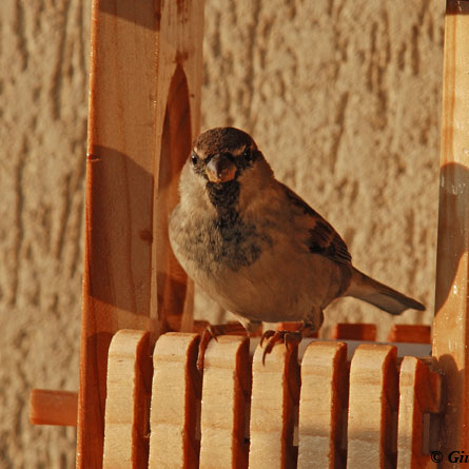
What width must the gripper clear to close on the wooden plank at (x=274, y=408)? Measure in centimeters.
~1.8cm.
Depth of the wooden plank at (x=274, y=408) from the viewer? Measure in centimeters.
~54.0cm.
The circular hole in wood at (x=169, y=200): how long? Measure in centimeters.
~12.6cm.
